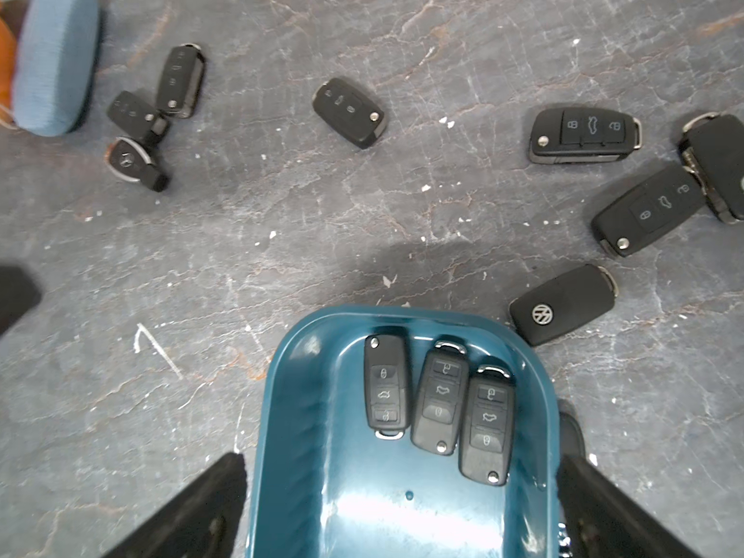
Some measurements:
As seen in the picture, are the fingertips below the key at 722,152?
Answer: Yes.
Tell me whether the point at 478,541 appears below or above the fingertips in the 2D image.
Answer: In the 2D image, the point at 478,541 is below the fingertips.
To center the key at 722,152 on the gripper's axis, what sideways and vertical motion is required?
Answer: Shift 195 mm to the right and 66 mm up.
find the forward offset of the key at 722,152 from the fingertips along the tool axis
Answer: Something like 153 mm.
